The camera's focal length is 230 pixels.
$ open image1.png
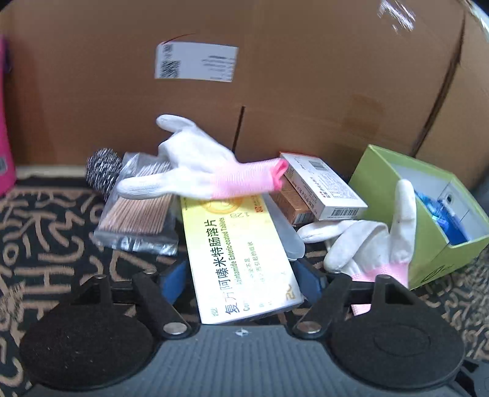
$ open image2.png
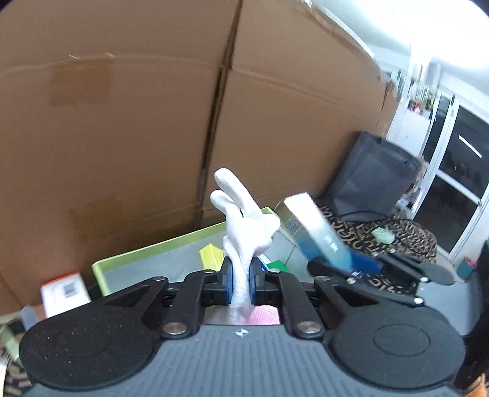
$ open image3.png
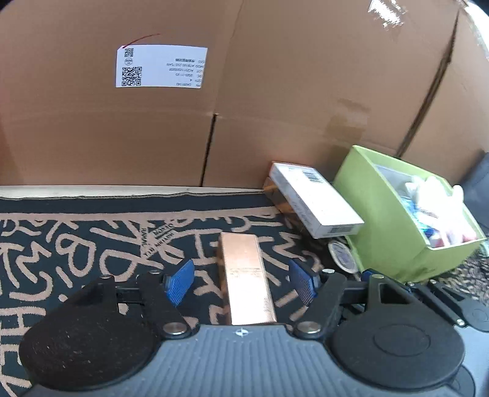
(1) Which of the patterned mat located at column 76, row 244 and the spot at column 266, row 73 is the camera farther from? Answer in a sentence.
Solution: Given the patterned mat located at column 76, row 244 and the spot at column 266, row 73, the farther one from the lens is the spot at column 266, row 73.
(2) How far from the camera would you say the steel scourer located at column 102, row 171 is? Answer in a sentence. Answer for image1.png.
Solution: From the lens, the steel scourer located at column 102, row 171 is about 18.8 centimeters away.
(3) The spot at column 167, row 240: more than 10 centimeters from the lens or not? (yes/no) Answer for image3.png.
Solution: Yes
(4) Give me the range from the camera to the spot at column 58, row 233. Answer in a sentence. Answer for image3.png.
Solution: The spot at column 58, row 233 lies at roughly 15.3 centimeters from the camera.
